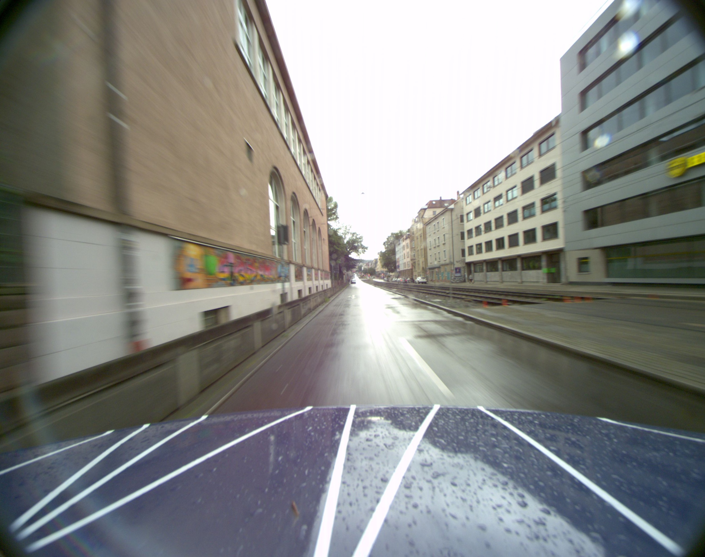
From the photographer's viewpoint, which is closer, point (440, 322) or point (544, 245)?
point (440, 322)

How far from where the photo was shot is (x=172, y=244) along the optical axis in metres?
5.61

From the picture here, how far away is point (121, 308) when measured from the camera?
427 centimetres

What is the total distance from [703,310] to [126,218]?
1520 cm

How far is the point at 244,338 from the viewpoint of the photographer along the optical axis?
459 centimetres

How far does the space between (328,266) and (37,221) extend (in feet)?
117

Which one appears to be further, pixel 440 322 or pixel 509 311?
pixel 509 311

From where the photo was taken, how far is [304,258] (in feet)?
66.9

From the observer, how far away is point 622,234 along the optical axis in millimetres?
16507

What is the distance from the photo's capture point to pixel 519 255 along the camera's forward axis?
1221 inches

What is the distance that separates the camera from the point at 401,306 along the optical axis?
12105 millimetres

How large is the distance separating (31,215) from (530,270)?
119 feet

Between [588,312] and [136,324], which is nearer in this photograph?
[136,324]

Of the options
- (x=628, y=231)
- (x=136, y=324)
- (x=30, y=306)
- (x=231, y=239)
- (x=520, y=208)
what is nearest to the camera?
(x=30, y=306)

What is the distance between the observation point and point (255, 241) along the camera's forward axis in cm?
1066

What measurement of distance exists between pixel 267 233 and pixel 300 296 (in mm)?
7651

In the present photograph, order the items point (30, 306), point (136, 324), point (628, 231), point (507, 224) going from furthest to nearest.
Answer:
point (507, 224), point (628, 231), point (136, 324), point (30, 306)

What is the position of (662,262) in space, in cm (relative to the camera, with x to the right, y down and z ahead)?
(4610, -284, 3702)

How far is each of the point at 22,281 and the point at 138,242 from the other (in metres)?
1.80

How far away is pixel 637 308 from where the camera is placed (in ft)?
27.1

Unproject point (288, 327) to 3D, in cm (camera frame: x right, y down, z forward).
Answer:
(-198, 139, 755)

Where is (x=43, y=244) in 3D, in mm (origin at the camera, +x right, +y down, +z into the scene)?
(-4183, -500, 3332)

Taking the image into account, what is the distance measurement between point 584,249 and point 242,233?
28.3m
